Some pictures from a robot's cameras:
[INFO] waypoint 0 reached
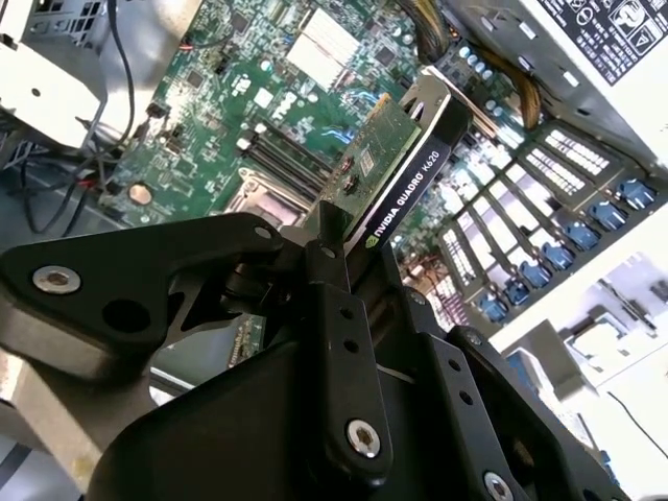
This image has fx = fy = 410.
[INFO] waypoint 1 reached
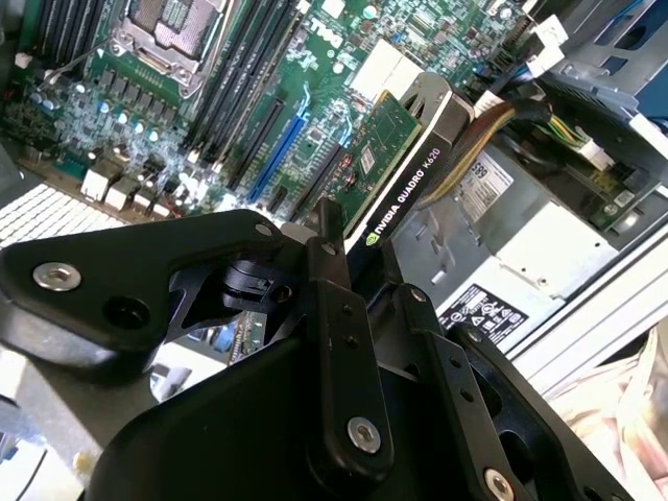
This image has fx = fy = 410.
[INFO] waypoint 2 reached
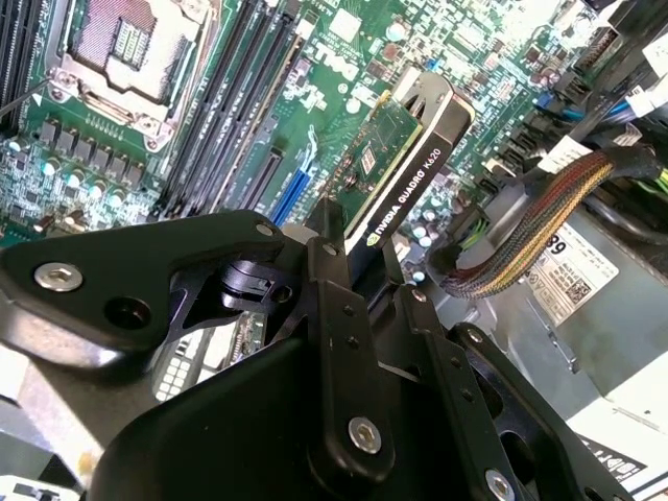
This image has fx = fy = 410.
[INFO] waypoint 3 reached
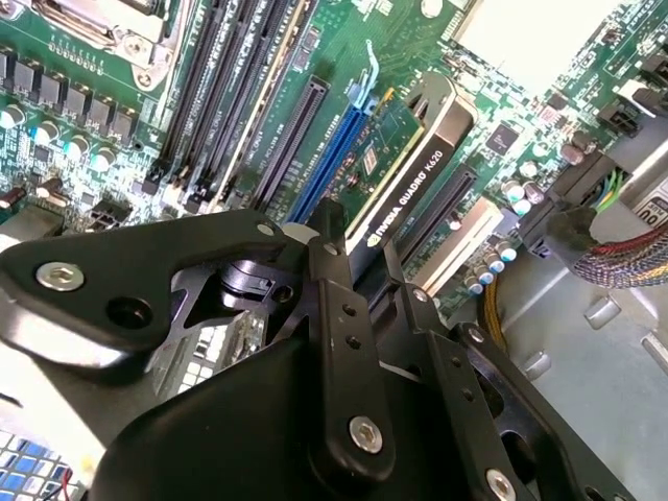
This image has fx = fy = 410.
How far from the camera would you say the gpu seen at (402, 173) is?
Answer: 12.6cm
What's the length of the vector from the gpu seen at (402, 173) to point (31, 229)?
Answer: 18.5cm
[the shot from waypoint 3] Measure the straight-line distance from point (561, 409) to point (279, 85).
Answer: 18.3cm
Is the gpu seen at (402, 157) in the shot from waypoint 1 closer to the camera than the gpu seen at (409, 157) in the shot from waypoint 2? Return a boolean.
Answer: False
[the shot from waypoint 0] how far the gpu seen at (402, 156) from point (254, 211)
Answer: 29.1cm
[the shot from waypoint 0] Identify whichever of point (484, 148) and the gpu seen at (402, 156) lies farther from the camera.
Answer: Point (484, 148)
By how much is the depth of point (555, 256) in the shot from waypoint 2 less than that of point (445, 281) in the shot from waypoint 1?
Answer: 5.7cm
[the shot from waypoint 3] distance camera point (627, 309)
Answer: 16.5cm
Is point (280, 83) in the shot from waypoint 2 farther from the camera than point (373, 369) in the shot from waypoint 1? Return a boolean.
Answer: True
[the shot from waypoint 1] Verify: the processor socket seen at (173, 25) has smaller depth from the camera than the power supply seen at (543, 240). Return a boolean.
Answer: False
